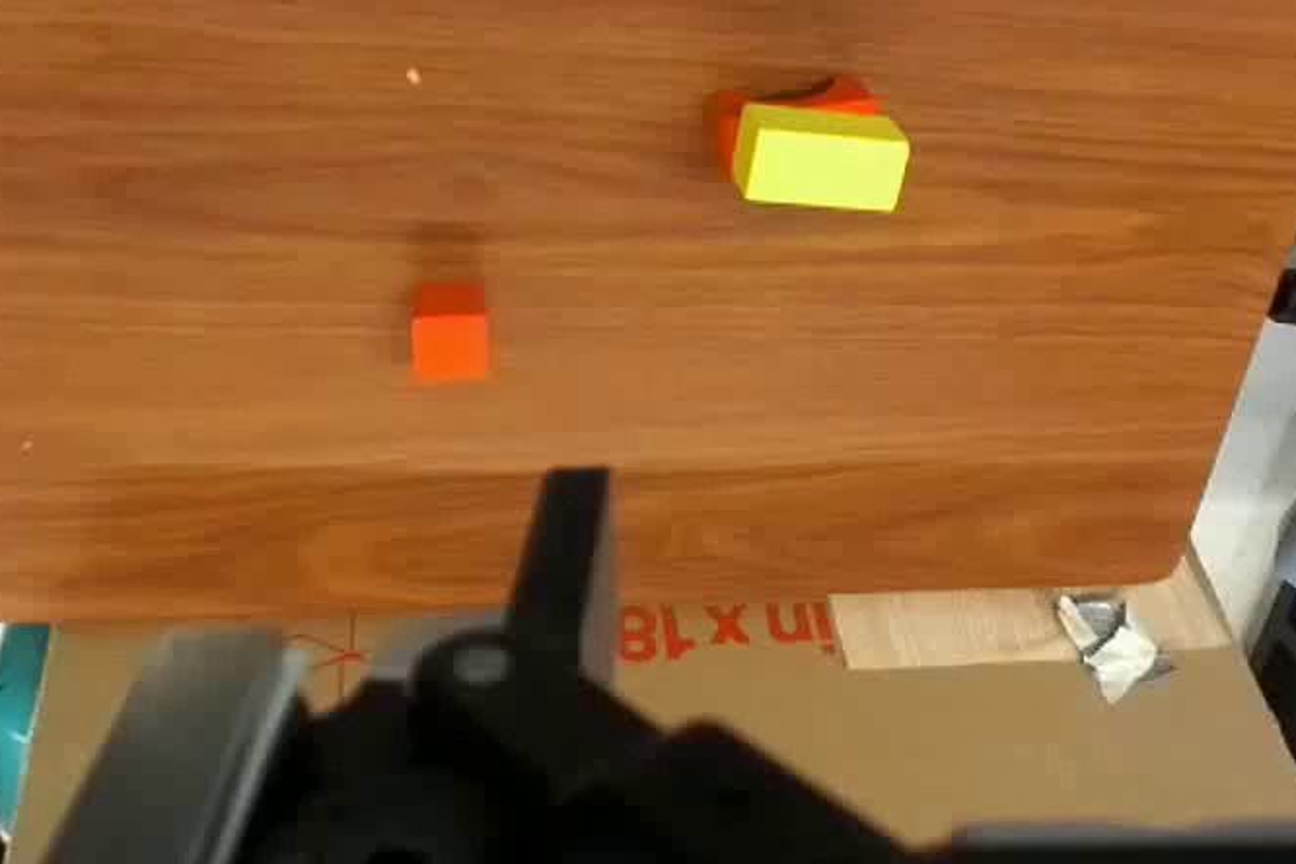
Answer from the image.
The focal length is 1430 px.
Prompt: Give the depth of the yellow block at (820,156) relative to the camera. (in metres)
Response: 0.550 m.

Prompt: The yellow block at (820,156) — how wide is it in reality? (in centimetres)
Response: 3.7 cm.

